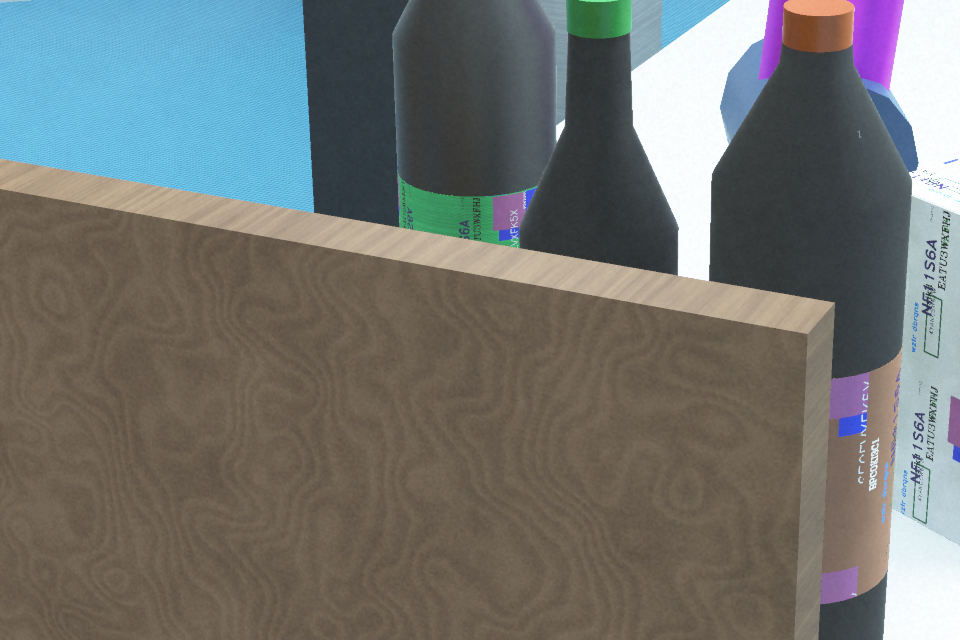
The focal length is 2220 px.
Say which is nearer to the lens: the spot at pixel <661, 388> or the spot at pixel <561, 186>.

spot at pixel <661, 388>

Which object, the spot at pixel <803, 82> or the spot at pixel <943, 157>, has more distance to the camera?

spot at pixel <943, 157>

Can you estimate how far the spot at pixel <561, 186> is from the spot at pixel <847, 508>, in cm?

19.7

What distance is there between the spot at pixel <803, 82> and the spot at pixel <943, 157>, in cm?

75.3

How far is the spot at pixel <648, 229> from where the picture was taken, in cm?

102.8

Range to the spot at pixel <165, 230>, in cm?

59.9

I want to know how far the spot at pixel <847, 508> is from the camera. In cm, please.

100.1

